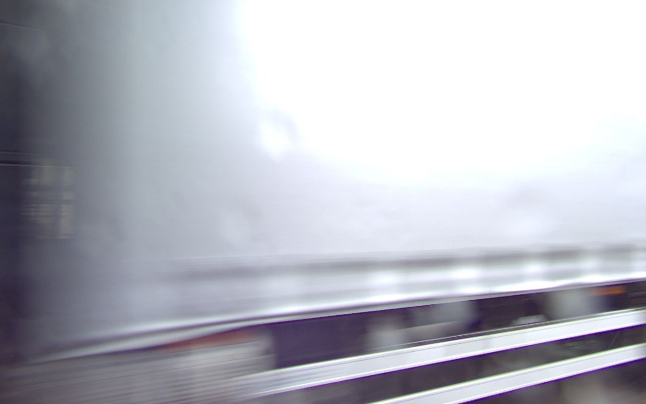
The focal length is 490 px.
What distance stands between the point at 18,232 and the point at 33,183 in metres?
0.17

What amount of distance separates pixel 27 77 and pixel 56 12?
0.82ft

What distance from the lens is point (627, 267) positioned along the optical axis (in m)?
3.46

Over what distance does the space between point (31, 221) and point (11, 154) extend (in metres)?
0.23

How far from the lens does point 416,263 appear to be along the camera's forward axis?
8.31 feet

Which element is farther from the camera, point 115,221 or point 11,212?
point 115,221

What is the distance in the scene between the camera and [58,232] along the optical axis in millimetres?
1678

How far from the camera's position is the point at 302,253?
220 centimetres

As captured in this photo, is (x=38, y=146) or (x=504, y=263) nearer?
(x=38, y=146)

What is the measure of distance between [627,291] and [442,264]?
165 centimetres

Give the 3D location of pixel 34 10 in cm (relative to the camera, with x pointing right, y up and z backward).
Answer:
(-102, 65, -165)

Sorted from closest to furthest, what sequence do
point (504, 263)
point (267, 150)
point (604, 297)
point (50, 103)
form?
point (50, 103) < point (267, 150) < point (504, 263) < point (604, 297)

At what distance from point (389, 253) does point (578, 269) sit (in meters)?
1.70

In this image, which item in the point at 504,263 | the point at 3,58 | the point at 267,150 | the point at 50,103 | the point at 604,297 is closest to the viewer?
the point at 3,58

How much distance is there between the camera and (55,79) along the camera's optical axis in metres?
1.71

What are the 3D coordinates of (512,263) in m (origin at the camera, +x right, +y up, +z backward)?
(1.11, -0.35, -2.94)

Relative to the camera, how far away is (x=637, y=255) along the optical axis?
3394 mm

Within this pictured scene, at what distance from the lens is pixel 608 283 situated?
3.36 meters

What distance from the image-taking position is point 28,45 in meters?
1.66

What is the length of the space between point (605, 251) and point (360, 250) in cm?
206

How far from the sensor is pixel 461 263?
2.72 m

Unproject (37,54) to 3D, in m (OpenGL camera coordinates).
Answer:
(-1.02, 0.51, -1.67)

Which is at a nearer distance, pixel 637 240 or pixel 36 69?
pixel 36 69
